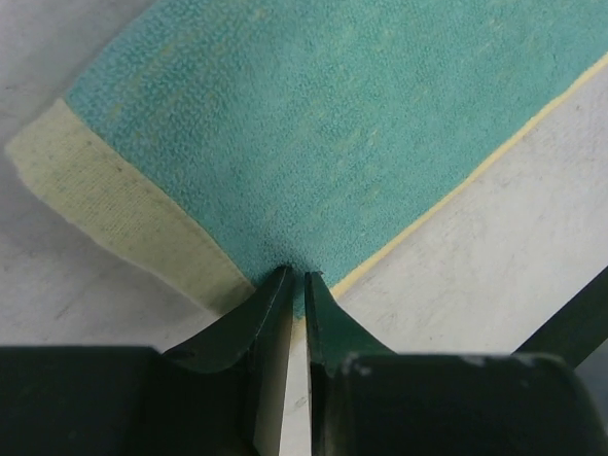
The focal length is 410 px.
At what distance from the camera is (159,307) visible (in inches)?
5.19

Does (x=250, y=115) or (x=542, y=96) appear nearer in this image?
(x=250, y=115)

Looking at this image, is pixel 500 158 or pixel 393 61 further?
pixel 500 158

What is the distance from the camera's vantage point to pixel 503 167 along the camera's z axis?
0.602 feet

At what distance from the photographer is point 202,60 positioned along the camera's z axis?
0.10 m

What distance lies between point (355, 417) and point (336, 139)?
0.362 ft

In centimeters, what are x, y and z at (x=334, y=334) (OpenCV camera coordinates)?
(0.7, 2.3, 8.6)

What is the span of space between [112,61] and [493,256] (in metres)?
0.20

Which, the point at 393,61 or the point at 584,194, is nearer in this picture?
the point at 393,61

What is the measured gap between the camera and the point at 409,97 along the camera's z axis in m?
0.14

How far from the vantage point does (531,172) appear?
0.20 m

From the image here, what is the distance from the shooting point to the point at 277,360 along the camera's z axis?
12.1cm

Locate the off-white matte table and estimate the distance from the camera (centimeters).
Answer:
(519,239), 22.1 centimeters

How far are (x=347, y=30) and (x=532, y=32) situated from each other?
0.08 meters

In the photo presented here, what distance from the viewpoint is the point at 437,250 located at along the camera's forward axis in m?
0.19

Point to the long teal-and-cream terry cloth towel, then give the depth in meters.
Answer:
(333,125), 0.129 meters

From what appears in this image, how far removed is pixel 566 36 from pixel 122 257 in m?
0.18

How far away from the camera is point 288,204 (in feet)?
0.44

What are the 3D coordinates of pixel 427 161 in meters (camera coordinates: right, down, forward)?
(0.048, -0.026, 0.156)
